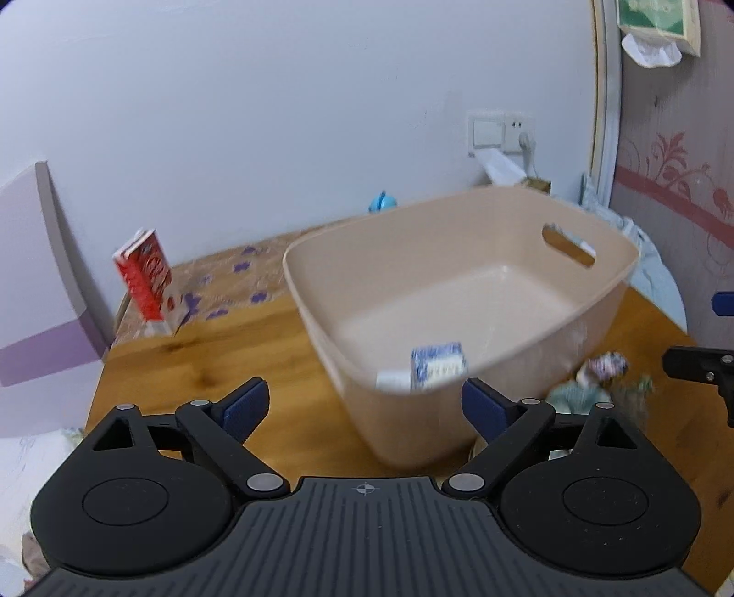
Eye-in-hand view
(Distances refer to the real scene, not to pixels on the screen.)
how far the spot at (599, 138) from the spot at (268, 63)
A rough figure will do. 77 cm
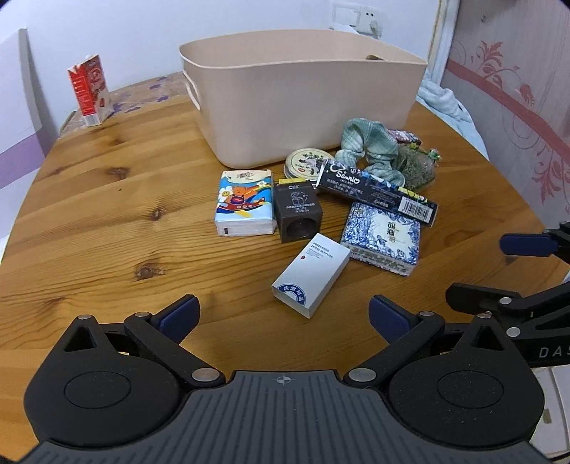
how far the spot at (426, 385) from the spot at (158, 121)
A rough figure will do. 44 cm
